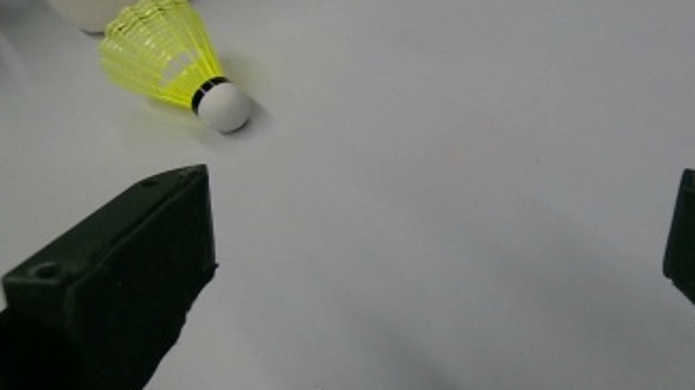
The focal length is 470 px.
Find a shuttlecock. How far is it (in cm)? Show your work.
Pixel: (158, 56)
Edges: (164, 101), (201, 19)
Size in pixels = √((201 - 164)² + (101 - 19)²) = 90 px
True size ≈ 5.2 cm
Distance = focal length · true size / size in pixels = 470 · 5.2 / 90 = 27.2 cm
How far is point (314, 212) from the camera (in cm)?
21.1
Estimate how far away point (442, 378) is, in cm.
15.4
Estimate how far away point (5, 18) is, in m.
0.405
